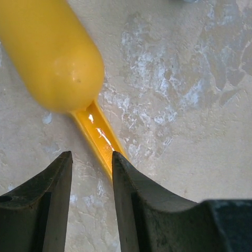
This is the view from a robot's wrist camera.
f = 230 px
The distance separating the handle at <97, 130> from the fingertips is 0.05 m.
